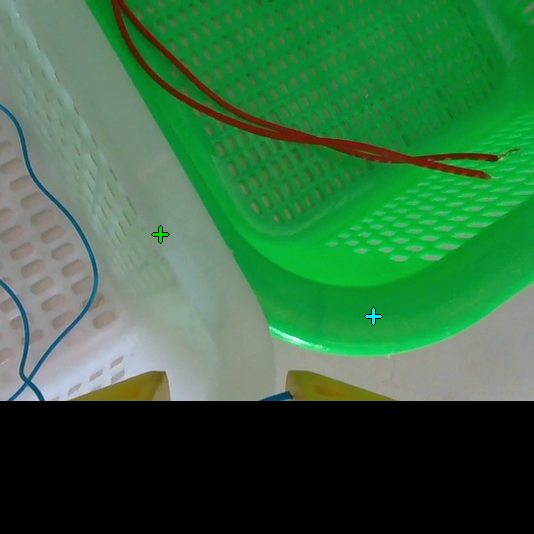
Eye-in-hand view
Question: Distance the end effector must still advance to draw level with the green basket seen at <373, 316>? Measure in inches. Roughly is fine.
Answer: ~1 inch

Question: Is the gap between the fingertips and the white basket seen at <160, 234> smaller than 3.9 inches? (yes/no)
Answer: Yes

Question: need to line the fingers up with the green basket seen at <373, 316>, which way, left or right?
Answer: Right

